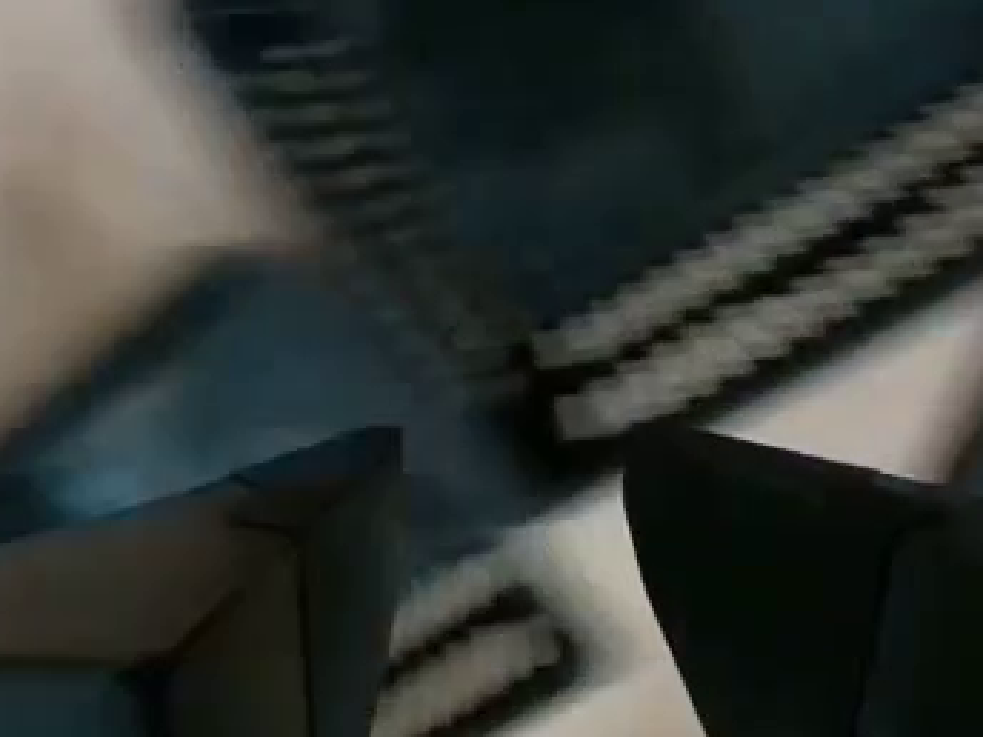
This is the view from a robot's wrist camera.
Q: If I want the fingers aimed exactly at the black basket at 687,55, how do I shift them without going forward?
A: 0.046m right, 0.040m up
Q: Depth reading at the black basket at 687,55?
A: 0.196m
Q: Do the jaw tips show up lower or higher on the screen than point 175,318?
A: lower
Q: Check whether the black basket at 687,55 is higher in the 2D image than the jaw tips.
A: yes
